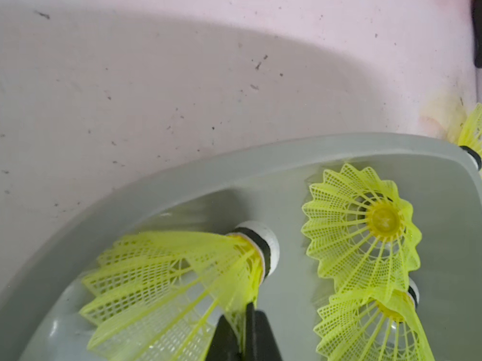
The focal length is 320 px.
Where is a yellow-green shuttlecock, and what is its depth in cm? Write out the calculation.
Position in the image: (359, 230)
Edge pixels: (351, 290), (373, 169)
Size in the image = sqrt((373 - 351)^2 + (290 - 169)^2) = 123 px
Actual size: about 6.3 cm
Depth = focal length * actual size / size in the image = 320 * 6.3 / 123 = 16.4 cm
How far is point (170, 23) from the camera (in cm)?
14.5
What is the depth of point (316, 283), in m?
0.191
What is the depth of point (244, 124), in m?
0.166
